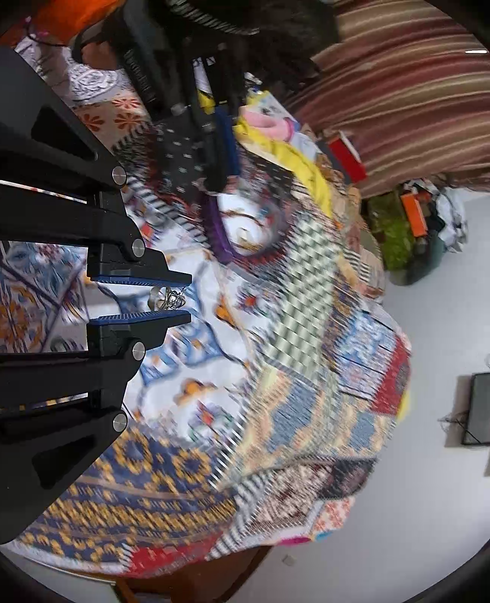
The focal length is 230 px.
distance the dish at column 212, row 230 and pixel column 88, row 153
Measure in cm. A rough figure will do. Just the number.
19
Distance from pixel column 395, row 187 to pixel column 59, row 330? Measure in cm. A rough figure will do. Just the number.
196
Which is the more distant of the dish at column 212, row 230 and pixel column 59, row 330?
dish at column 212, row 230
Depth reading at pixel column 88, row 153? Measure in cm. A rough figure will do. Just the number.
5
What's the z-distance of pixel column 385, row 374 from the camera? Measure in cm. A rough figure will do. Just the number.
54
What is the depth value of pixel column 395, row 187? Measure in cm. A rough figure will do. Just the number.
133
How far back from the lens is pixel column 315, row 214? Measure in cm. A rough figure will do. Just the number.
41
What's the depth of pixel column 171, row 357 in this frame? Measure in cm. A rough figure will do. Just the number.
21
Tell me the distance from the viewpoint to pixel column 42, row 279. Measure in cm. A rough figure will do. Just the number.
14
